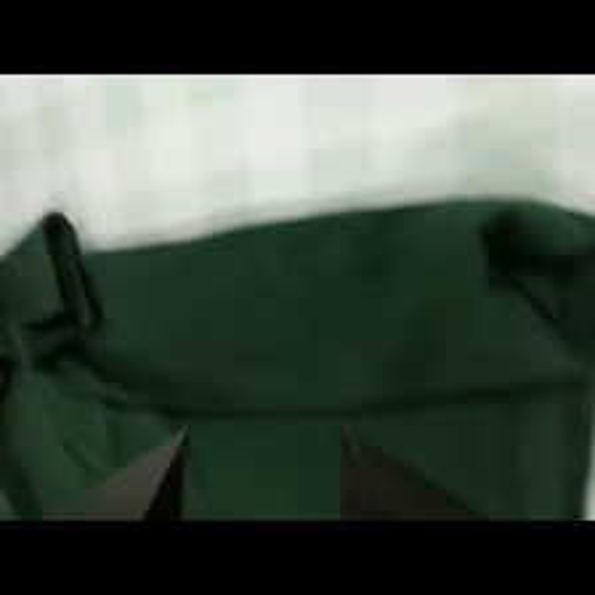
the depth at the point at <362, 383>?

Around 31.5 centimetres

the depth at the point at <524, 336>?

Around 27.0 centimetres

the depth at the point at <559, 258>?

Around 25.3 centimetres

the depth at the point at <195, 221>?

Around 38.2 centimetres

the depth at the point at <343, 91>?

Around 30.0 centimetres

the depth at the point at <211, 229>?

Around 37.6 centimetres

